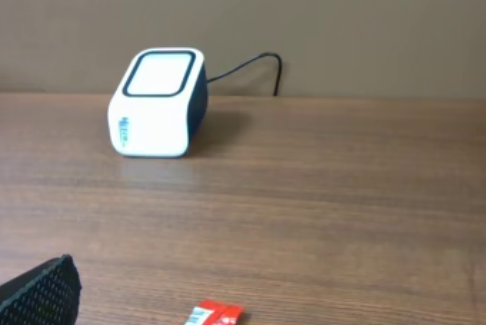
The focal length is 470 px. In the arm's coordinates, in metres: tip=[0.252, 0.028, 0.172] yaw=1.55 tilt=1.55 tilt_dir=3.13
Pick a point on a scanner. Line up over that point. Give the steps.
Scanner: at (159, 105)
Going straight down, the gripper lands: below the picture
Offset right in the picture ≈ -0.160 m
Offset up in the picture ≈ 0.376 m
Picture right, in the arm's axes = (cos(yaw), sin(yaw)) = (cos(1.55), sin(1.55)) = (0.021, 1.000)
Picture up, in the arm's axes = (-sin(yaw), cos(yaw)) = (-1.000, 0.021)
Move = offset right * picture right + offset up * picture up = -0.160 * (0.021, 1.000) + 0.376 * (-1.000, 0.021) = (-0.379, -0.152) m
Target = tip + move = (0.252, 0.028) + (-0.379, -0.152) = (-0.127, -0.124) m
Distance to move = sqrt((-0.379)^2 + (-0.152)^2) = 0.408 m
Lined up before moving (within 0.02 m)? 0.408 >= 0.02, so no
